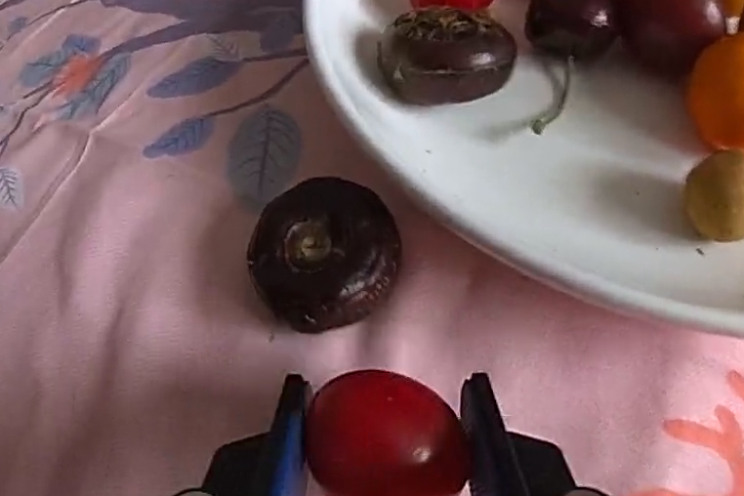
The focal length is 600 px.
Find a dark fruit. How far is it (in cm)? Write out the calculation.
Position in the image: (326, 240)
Edges: (260, 297), (389, 211)
Apparent size = √((389 − 260)² + (297 − 211)²) = 155 px
Actual size ≈ 3.9 cm
Distance = focal length × actual size / apparent size = 600 × 3.9 / 155 = 15.1 cm
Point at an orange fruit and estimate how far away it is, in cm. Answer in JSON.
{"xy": [743, 86], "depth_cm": 14.2}
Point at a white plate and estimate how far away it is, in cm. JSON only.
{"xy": [581, 205], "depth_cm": 16.0}
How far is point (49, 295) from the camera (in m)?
0.17
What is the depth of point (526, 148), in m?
0.17
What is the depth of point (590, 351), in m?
0.14
